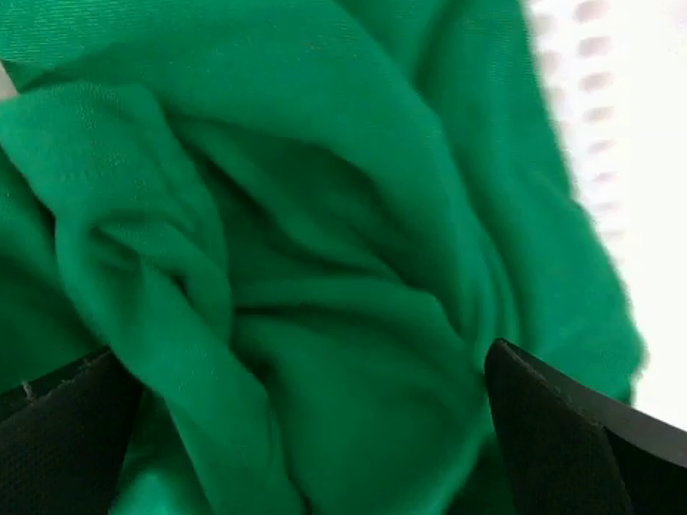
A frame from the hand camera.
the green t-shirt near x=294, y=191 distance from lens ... 129 mm
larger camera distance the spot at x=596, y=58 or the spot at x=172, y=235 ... the spot at x=596, y=58
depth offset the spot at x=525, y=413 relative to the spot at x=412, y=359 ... -21 mm
